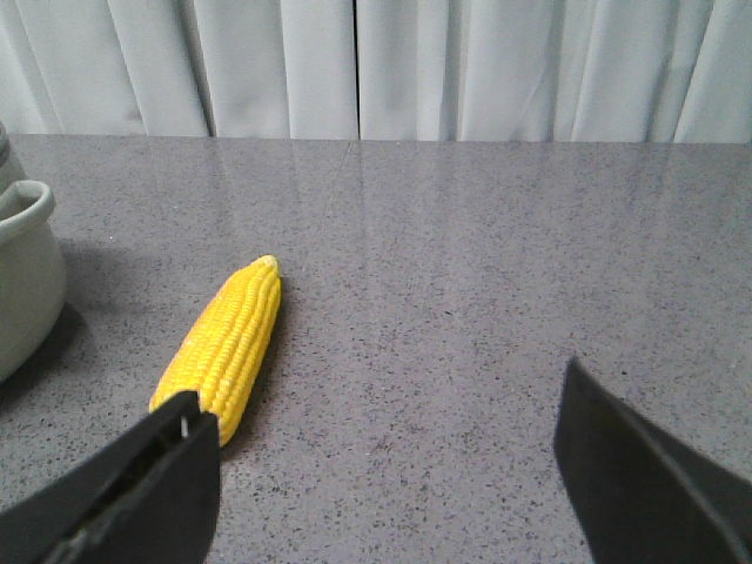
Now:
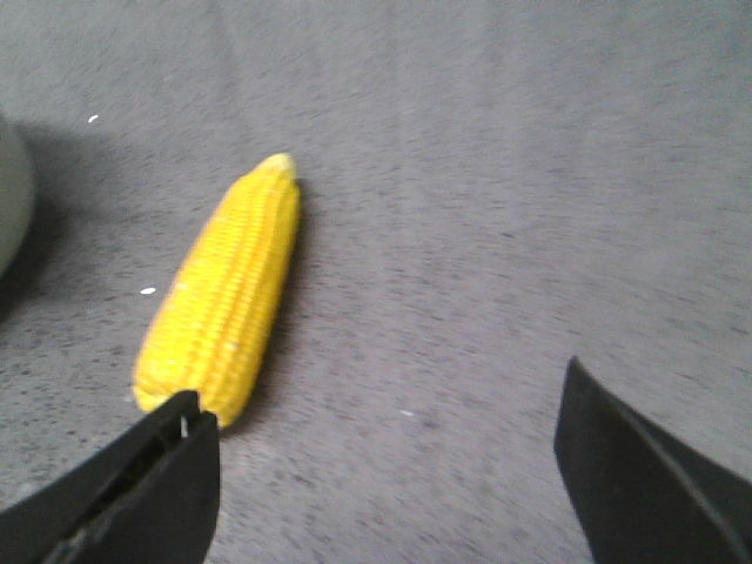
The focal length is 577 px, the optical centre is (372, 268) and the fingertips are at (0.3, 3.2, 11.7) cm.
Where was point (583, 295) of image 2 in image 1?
[505, 353]
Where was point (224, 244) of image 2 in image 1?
[223, 312]
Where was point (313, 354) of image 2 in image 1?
[289, 401]
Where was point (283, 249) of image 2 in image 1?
[268, 321]
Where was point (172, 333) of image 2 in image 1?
[181, 372]
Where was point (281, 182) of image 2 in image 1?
[269, 273]
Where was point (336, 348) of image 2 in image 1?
[308, 396]
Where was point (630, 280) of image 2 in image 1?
[542, 341]
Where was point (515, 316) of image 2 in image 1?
[451, 368]
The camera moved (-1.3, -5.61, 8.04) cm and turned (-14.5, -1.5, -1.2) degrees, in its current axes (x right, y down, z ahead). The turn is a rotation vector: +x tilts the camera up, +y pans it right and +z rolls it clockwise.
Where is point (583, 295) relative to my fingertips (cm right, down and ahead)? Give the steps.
Same point in image 1: (505, 353)
Lens distortion: small
Without the rotation = (505, 353) rotated by (14.5, 1.5, 1.2) degrees = (520, 209)
Shift in y = 209 - 295 = -86 px
Pixels from centre = 209 - 268 = -59 px
Depth = (focal length × move down - pixels from centre × move ahead) / shift = (577 × (-5.61) - (-59) × 8.04) / (-86) = (-3236.97 - (-474.36)) / (-86) = -2762.61 / (-86) = 32.1 cm
Right of the camera = (x - centre x) × depth / focal length = (583 - 372) × 32.1 / 577 = 11.7 cm
Down from the camera = (y - centre y) × depth / focal length = (295 - 268) × 32.1 / 577 = 1.5 cm
From the fingertips = (right, down, depth) - fingertips = (11.7, 1.5, 32.1) - (0.3, 3.2, 11.7) = (11.4, -1.7, 20.4) cm
Would the fingertips close on that exact spot? no
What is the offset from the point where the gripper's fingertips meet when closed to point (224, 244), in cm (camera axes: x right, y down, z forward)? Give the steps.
Same point in image 1: (223, 312)
Lens distortion: small
Without the rotation = (223, 312) rotated by (14.5, 1.5, 1.2) degrees = (238, 162)
Shift in y = 162 - 244 = -82 px
Pixels from centre = 162 - 268 = -106 px
Depth = (focal length × move down - pixels from centre × move ahead) / shift = (577 × (-5.61) - (-106) × 8.04) / (-82) = (-3236.97 - (-852.24)) / (-82) = -2384.73 / (-82) = 29.1 cm
Right of the camera = (x - centre x) × depth / focal length = (224 - 372) × 29.1 / 577 = -7.5 cm
Down from the camera = (y - centre y) × depth / focal length = (244 - 268) × 29.1 / 577 = -1.2 cm
From the fingertips = (right, down, depth) - fingertips = (-7.5, -1.2, 29.1) - (0.3, 3.2, 11.7) = (-7.8, -4.4, 17.4) cm
Would the fingertips close on that exact spot? no
